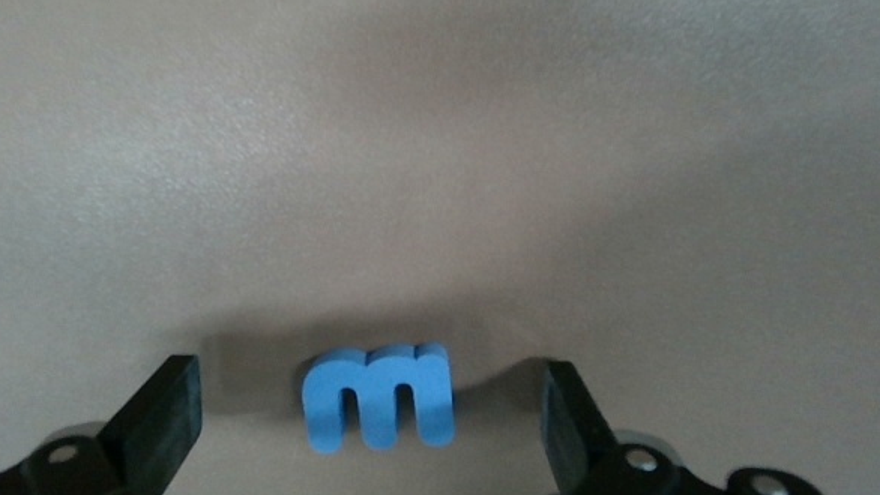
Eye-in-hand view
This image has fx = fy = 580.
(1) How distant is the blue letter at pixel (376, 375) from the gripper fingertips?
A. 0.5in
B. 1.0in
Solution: B. 1.0in
